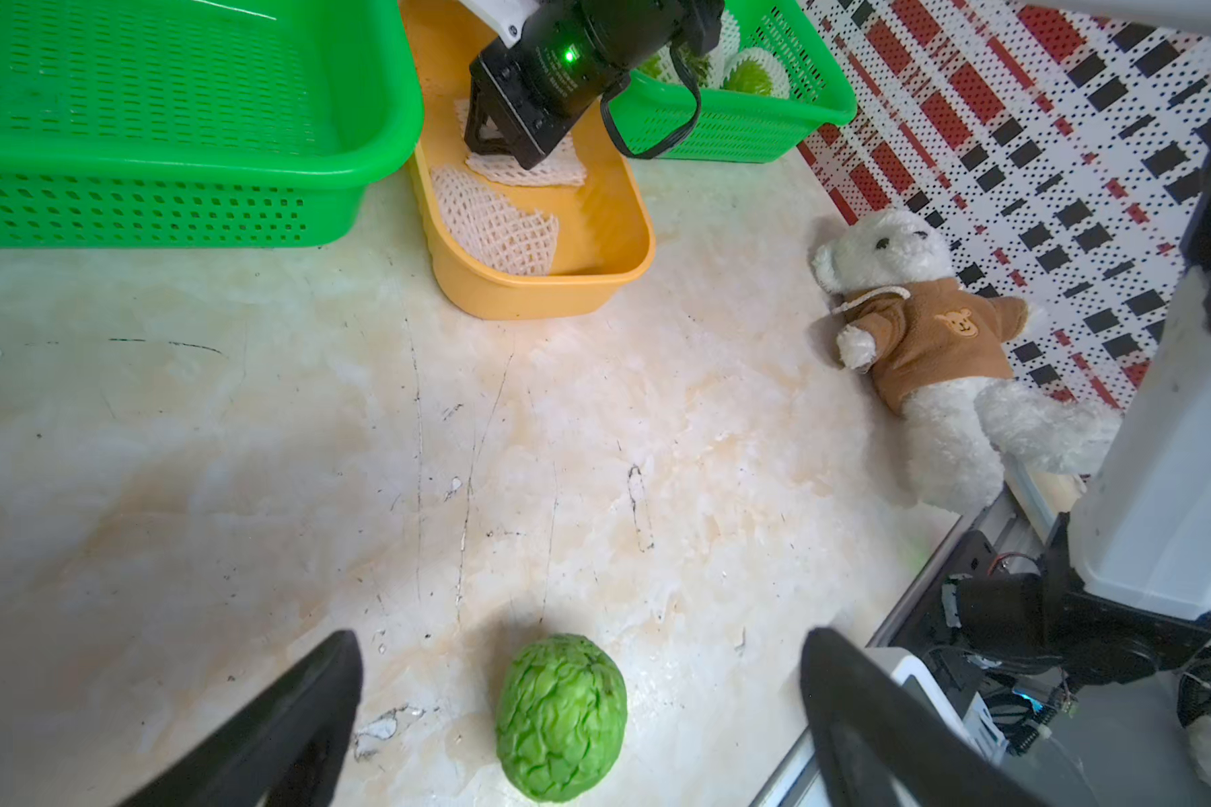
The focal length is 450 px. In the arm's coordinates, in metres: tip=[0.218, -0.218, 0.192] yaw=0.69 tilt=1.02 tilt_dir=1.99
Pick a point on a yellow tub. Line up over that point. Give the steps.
Yellow tub: pixel (556, 296)
Where the gripper would land: (444, 657)
Gap right in the image ≈ 0.039 m
Gap up in the image ≈ 0.201 m
Image right, in the arm's axes = (cos(yaw), sin(yaw)) = (cos(0.69), sin(0.69)) = (0.771, 0.637)
Image up, in the arm's axes = (-sin(yaw), cos(yaw)) = (-0.637, 0.771)
Move = gap right × image right + gap up × image up = 0.039 × (0.771, 0.637) + 0.201 × (-0.637, 0.771) = (-0.098, 0.180) m
New position = tip + move = (0.218, -0.218) + (-0.098, 0.180) = (0.120, -0.038) m
Distance to move = √((-0.098)² + 0.180²) = 0.205 m
Lined up already (within 0.02 m)? 0.205 ≥ 0.02, so no
